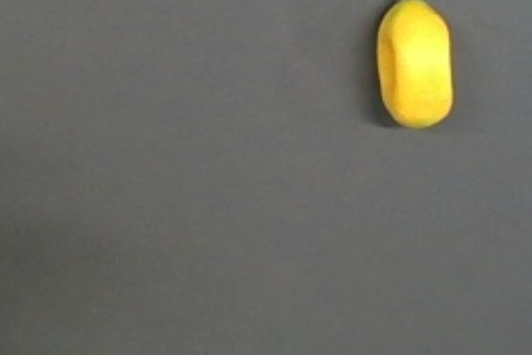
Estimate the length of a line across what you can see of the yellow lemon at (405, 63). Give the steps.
True span ≈ 4.5 cm
Edge pixels: (379, 65), (450, 61)
Apparent span = sqrt((450 - 379)^2 + (65 - 61)^2) = 71 px
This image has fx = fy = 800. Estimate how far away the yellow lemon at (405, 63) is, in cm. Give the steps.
Depth = focal length * true span / apparent span = 800 * 4.5 / 71 = 50.7 cm
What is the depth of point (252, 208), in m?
0.581
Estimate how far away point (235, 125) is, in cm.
56.5
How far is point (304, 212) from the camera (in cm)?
58.1
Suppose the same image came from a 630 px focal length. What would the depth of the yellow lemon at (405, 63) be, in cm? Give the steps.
Depth = focal length * true span / apparent span = 630 * 4.5 / 71 = 39.9 cm
